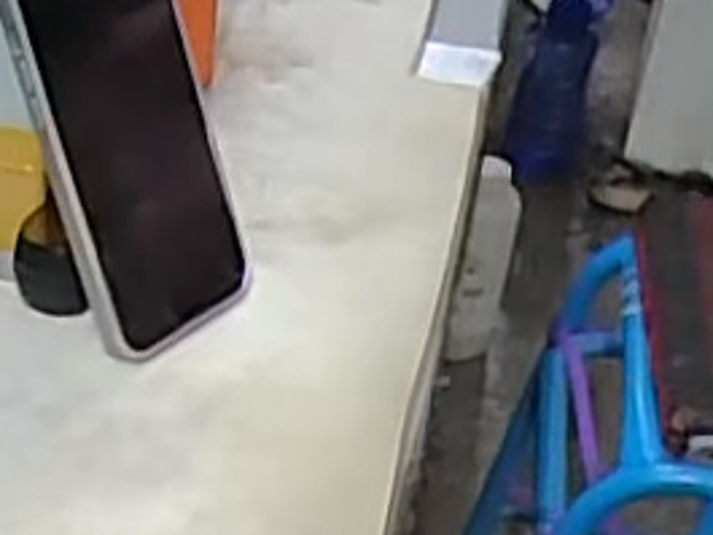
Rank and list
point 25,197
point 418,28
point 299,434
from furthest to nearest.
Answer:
point 418,28 > point 25,197 > point 299,434

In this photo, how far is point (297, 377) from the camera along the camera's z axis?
22.37 inches

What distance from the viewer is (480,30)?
103.9 cm

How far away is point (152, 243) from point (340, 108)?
0.721 feet

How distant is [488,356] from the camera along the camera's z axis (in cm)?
182.7

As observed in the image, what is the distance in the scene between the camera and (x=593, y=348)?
3.992ft

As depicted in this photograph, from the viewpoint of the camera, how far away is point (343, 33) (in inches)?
33.12

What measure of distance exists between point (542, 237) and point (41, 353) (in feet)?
4.860

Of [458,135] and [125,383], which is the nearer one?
[125,383]

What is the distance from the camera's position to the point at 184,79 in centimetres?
58.4

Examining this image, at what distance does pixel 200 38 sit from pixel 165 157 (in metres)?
0.209

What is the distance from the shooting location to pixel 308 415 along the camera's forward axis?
55.0 centimetres

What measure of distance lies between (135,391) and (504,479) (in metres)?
0.914

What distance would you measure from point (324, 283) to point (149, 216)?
0.293 feet

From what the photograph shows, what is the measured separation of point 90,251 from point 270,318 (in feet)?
0.275

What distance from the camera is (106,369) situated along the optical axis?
56.0 centimetres

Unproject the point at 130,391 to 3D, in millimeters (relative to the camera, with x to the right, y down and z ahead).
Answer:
(-82, 45, 552)

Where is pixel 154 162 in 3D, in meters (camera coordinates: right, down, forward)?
(-0.077, -0.040, 0.577)

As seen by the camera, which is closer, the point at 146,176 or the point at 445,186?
the point at 146,176

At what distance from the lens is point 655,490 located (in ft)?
3.146

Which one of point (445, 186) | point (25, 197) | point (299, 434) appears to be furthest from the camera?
point (445, 186)

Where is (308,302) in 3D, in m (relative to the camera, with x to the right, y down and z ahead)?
(-0.020, 0.014, 0.614)

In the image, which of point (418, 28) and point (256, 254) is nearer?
point (256, 254)
